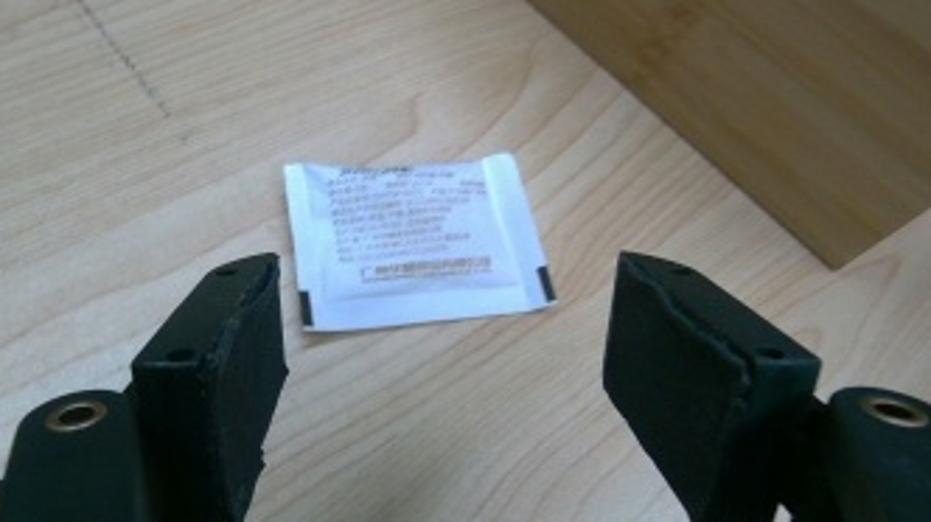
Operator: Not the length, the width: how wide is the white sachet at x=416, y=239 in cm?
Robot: 6.7 centimeters.
